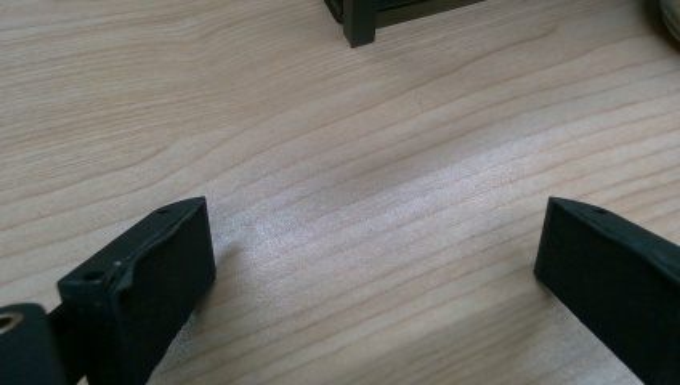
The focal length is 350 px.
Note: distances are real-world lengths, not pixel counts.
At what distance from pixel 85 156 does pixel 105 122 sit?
0.014 m

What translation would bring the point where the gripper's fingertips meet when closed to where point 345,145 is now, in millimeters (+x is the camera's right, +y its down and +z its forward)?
(-8, -23, 3)

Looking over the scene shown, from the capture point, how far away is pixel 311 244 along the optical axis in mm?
101

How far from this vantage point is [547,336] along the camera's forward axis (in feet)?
0.296

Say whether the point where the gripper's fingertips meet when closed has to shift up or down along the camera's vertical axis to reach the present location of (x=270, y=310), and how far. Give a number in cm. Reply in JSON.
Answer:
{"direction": "down", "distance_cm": 2.4}

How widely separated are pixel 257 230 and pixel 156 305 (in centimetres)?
4.0

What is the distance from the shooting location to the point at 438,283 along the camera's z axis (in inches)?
3.80

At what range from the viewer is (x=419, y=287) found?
0.096m

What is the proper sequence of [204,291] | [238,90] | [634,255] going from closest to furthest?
[634,255], [204,291], [238,90]

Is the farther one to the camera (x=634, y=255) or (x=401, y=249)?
(x=401, y=249)

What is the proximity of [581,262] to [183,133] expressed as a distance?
119 mm

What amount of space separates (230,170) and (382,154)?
5.0 centimetres

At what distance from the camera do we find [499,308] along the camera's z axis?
0.306 feet

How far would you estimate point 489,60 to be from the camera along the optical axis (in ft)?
0.437

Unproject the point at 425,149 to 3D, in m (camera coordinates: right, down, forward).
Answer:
(0.028, -0.014, 0.116)

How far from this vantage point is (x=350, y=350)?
0.089 meters

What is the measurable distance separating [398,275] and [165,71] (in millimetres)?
113

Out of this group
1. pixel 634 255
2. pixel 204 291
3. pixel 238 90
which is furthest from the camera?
pixel 238 90

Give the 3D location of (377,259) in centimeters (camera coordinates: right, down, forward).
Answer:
(1.1, 1.9, 9.9)

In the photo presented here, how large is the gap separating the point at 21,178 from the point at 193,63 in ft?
0.223

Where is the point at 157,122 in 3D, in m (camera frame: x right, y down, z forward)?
(-0.063, -0.024, 0.120)

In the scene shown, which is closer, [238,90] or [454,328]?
[454,328]

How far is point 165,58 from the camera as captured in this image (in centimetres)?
13.4

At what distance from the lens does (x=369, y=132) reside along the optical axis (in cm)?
11.9

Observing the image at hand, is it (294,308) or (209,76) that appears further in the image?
(209,76)

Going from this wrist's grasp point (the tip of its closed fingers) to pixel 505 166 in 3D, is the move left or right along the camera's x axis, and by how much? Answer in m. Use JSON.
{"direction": "right", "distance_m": 0.044}

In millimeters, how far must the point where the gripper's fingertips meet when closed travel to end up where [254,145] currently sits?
45
